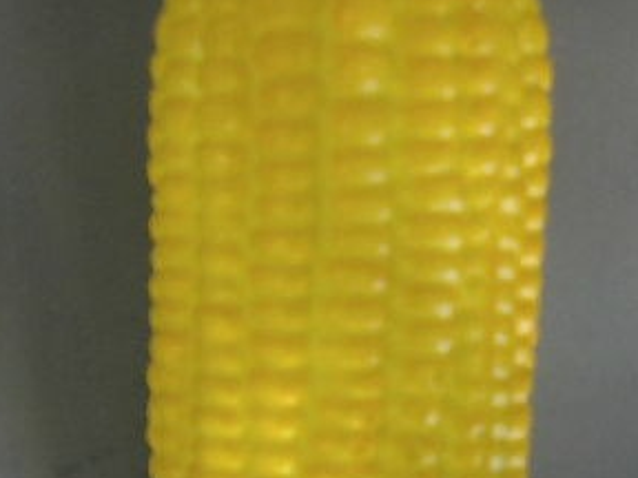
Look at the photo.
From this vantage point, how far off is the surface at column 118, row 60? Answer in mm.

154 millimeters.

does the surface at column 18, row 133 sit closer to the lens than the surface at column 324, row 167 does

No.

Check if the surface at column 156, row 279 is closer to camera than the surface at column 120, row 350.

Yes.

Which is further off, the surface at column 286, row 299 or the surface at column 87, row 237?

The surface at column 87, row 237.

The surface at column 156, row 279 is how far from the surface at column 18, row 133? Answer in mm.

44 millimeters.

